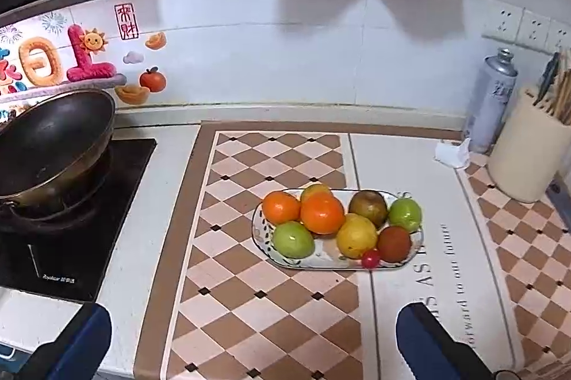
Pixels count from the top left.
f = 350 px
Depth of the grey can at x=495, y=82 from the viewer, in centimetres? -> 55.7
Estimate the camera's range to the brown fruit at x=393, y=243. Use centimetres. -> 48.1
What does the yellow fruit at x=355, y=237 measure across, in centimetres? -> 5.5
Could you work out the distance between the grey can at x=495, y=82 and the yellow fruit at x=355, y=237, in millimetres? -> 458
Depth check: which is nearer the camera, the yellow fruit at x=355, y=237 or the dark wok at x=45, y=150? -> yellow fruit
